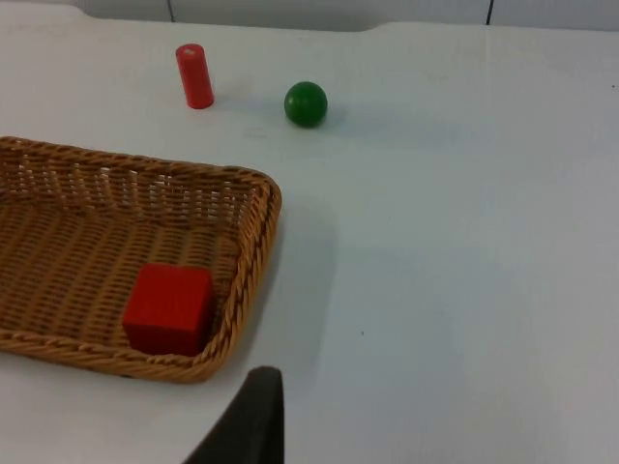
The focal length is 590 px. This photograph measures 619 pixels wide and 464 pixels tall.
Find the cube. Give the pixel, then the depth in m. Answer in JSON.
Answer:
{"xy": [169, 307], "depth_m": 0.388}

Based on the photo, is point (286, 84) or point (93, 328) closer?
point (93, 328)

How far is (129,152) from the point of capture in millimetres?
591

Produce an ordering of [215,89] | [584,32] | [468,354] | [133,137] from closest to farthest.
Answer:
[468,354]
[133,137]
[215,89]
[584,32]

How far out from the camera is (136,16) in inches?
31.16

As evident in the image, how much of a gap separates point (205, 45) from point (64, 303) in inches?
15.45

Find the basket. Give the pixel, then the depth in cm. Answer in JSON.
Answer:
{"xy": [253, 253], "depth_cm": 42.7}

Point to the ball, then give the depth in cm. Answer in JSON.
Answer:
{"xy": [307, 102], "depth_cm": 57.9}

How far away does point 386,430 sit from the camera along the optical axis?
0.394m

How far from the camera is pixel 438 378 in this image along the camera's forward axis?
41.8 cm

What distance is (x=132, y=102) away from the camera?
0.645 m

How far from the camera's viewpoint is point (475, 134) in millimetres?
592

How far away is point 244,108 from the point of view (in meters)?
0.632

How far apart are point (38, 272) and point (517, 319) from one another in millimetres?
377

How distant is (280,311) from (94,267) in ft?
0.511

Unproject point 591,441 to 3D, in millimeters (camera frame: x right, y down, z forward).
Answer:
(183, 125, 386)

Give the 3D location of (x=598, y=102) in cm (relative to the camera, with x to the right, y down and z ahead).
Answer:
(30.2, -15.2, 62.0)

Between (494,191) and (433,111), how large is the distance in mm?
128

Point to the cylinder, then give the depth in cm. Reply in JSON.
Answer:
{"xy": [194, 76], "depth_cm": 60.6}

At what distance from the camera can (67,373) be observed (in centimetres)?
43.1

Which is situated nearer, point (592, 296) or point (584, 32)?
point (592, 296)
